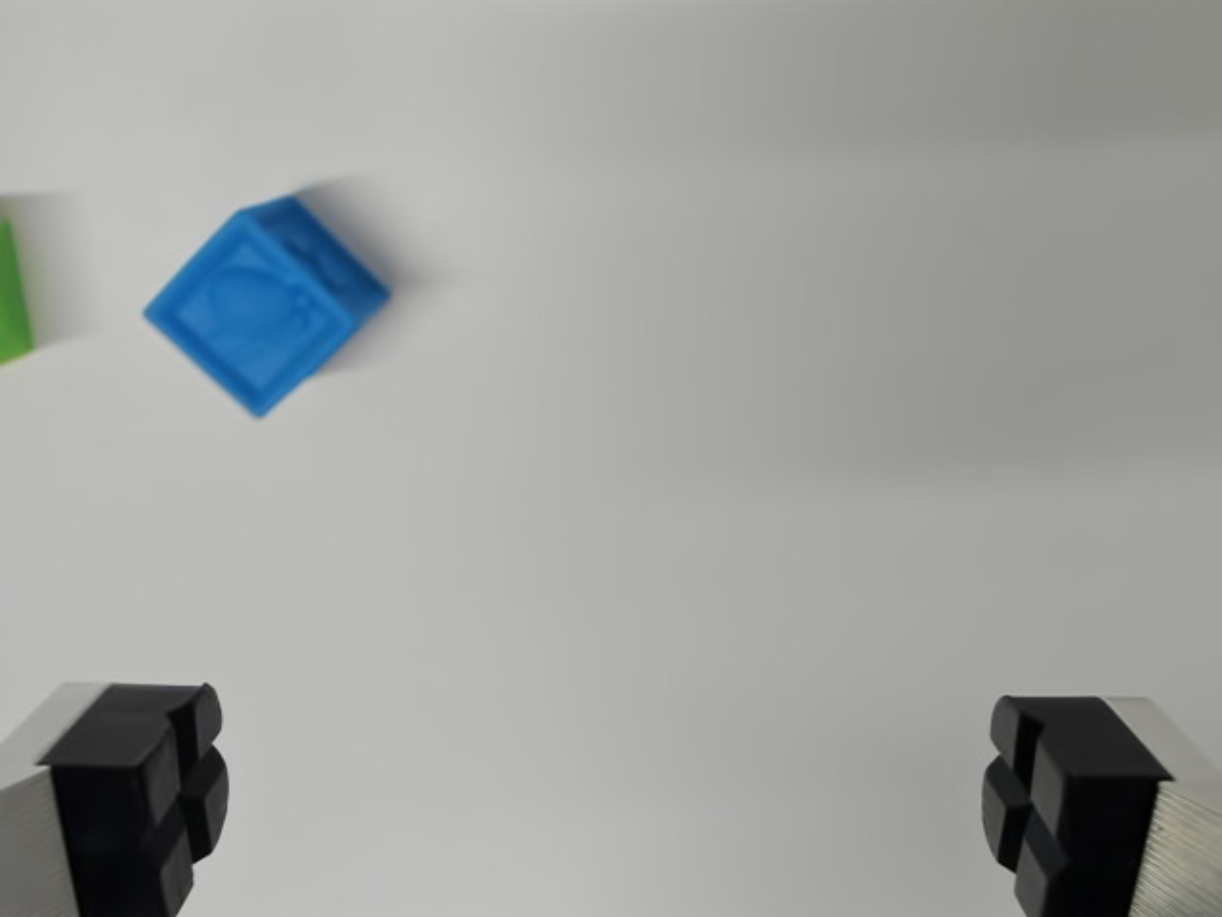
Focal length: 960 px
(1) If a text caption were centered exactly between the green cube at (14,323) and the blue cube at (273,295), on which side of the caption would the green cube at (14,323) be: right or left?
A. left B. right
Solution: A
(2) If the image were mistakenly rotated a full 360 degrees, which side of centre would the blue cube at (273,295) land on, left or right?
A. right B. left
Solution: B
